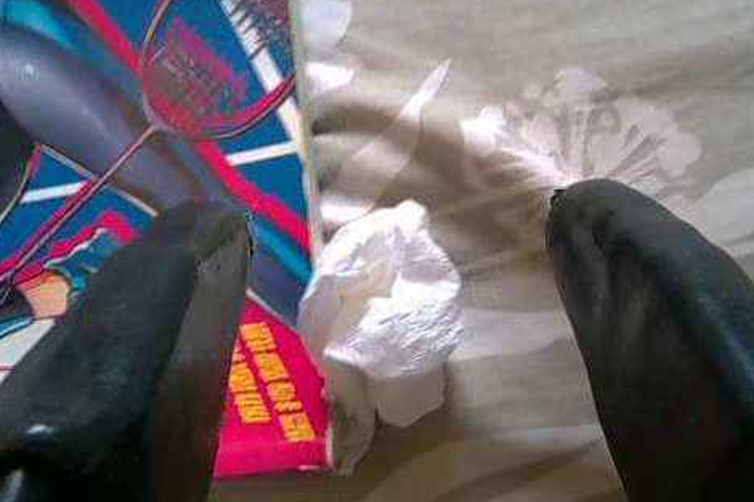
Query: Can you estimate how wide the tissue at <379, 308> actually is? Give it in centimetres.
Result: It measures about 3.0 cm.
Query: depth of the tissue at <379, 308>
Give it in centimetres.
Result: Around 12.7 cm.
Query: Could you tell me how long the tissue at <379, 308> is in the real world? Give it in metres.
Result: My estimate is 0.046 m.
